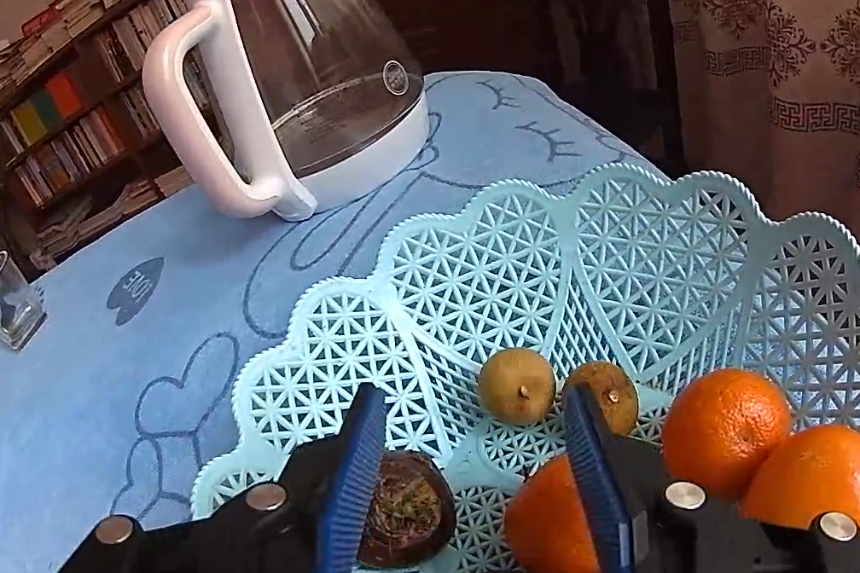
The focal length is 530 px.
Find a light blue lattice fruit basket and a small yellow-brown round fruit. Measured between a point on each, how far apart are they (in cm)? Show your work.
Light blue lattice fruit basket: pixel (639, 271), depth ~ 18.7 cm
Small yellow-brown round fruit: pixel (516, 383), depth ~ 17.1 cm
Offset across the image ~ 6.0 cm
Depth offset = 18.7 - 17.1 = 1.6 cm
Distance = sqrt(offset across the image**2 + depth offset**2) = sqrt(6.0**2 + 1.6**2) = 6.2 cm
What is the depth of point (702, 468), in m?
0.123
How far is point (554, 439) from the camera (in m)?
0.173
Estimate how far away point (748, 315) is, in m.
0.159
